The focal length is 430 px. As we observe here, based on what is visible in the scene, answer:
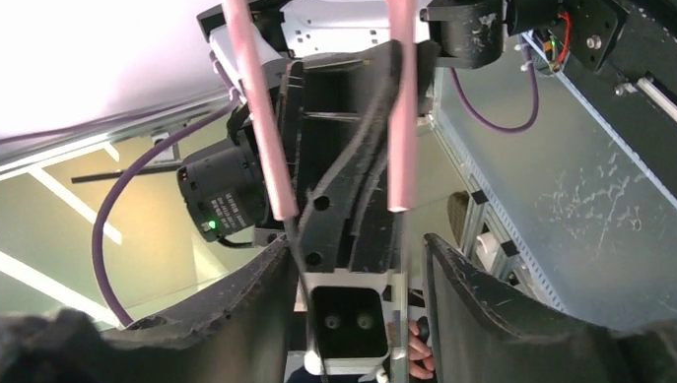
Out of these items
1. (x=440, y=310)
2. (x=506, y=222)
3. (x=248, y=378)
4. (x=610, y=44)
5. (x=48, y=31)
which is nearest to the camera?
(x=248, y=378)

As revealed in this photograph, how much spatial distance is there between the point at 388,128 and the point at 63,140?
2.705ft

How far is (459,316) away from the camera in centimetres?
8.4

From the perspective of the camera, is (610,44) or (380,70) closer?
(380,70)

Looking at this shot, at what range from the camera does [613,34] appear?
383mm

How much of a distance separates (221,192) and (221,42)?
27.7 centimetres

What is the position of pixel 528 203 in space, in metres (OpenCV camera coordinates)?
(0.311, 0.019, 0.676)

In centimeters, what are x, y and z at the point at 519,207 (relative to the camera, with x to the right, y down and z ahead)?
(31.1, 2.7, 71.2)

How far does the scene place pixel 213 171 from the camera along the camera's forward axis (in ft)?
0.915

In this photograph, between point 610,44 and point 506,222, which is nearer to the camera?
point 610,44

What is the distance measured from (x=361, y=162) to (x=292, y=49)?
0.409 metres

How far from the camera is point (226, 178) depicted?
0.910 ft

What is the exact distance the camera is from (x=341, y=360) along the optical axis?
0.715ft

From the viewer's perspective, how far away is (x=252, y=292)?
9.0 centimetres

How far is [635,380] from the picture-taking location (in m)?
0.035

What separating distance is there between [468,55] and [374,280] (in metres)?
0.288

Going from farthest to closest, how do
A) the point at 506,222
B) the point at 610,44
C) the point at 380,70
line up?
the point at 506,222 > the point at 610,44 > the point at 380,70

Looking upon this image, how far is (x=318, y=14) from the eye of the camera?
496 millimetres

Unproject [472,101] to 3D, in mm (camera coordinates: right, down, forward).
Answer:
(249, -166, 772)

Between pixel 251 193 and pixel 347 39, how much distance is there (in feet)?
0.937

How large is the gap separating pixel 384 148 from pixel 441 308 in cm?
7.6

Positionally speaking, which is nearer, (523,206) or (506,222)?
(523,206)

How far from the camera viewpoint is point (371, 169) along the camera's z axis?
17.6 cm
